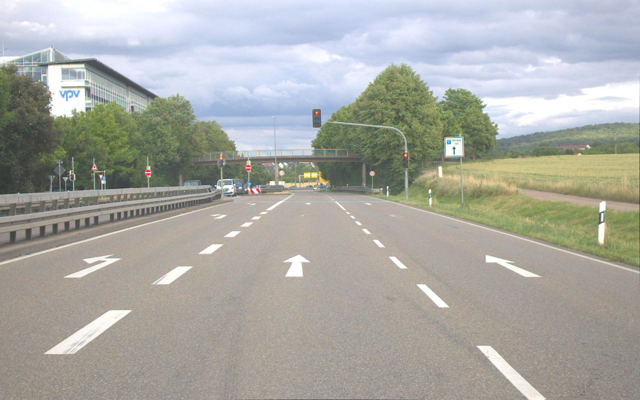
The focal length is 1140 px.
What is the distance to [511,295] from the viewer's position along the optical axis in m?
14.8

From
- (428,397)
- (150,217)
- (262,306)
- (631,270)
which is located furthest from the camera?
(150,217)

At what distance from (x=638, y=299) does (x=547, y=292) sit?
1.26m

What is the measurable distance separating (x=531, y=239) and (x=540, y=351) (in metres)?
18.1

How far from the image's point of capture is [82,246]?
2455 cm

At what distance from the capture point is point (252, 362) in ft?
30.4

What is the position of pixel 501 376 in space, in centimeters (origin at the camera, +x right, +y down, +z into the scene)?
(141, 138, 877)

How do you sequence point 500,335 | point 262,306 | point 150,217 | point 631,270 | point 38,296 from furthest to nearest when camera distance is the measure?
point 150,217 → point 631,270 → point 38,296 → point 262,306 → point 500,335

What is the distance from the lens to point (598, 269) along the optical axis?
18.7m

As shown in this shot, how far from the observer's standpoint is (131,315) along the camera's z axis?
12.4m

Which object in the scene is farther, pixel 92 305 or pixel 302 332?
pixel 92 305

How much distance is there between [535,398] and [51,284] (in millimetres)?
9647

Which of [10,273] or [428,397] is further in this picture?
[10,273]

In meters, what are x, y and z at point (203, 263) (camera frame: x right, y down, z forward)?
(-1.95, 1.15, 19.55)

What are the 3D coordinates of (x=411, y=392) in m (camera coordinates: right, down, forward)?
(0.66, 1.37, 8.03)

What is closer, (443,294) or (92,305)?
(92,305)

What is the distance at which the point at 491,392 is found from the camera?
8.05 metres

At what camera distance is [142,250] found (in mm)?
23393

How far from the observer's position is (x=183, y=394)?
308 inches

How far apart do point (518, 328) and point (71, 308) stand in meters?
5.10

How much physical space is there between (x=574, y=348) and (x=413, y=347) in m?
1.45

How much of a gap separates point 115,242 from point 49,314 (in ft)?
44.3

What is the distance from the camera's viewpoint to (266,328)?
11503mm
